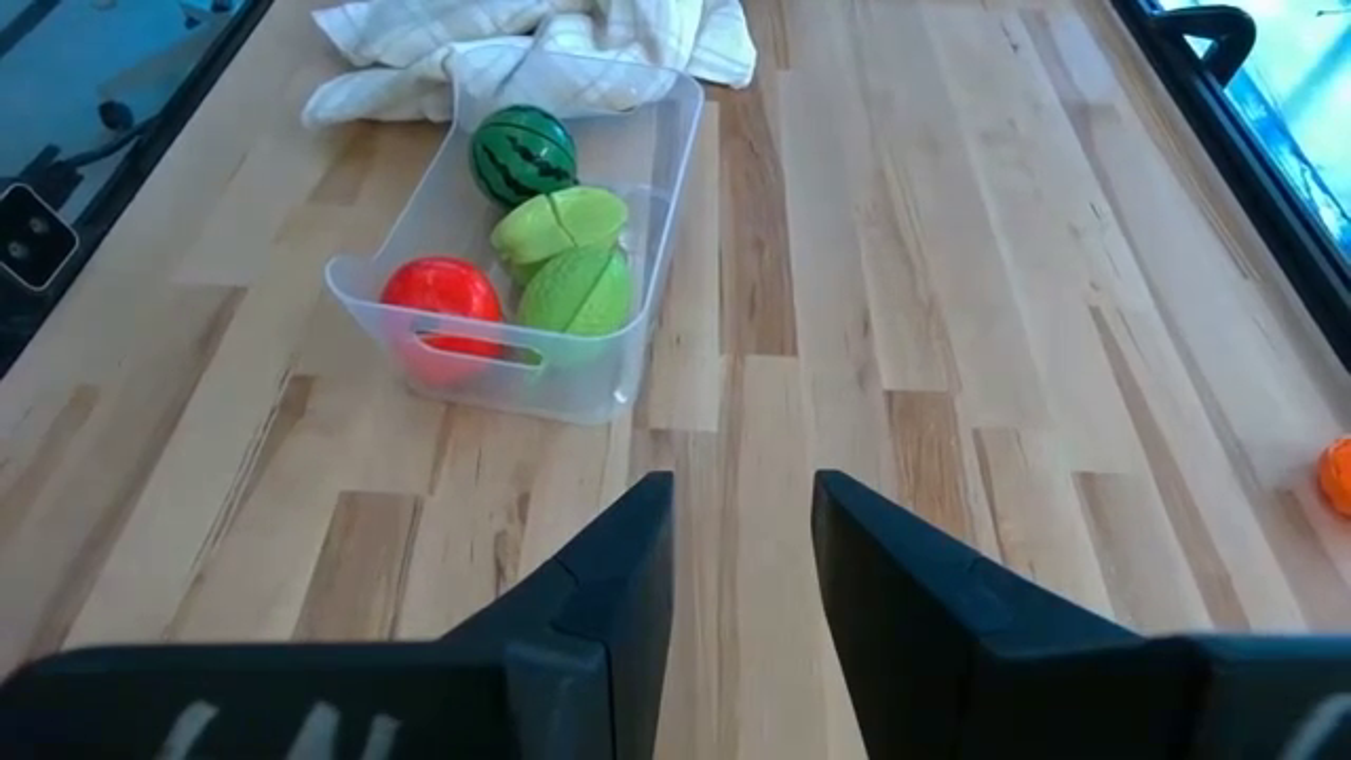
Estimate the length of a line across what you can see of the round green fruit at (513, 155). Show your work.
Actual size ≈ 5.9 cm
Edge pixels: (471, 171), (568, 135)
Size in the image = sqrt((568 - 471)^2 + (171 - 135)^2) = 103 px
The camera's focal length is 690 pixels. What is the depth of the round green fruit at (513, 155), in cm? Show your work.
Depth = focal length * actual size / size in the image = 690 * 5.9 / 103 = 39.5 cm
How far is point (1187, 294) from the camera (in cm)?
41.8
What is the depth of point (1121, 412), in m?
0.366
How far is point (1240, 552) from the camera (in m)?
0.324
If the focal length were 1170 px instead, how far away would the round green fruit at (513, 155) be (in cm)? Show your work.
Depth = focal length * actual size / size in the image = 1170 * 5.9 / 103 = 67.0 cm
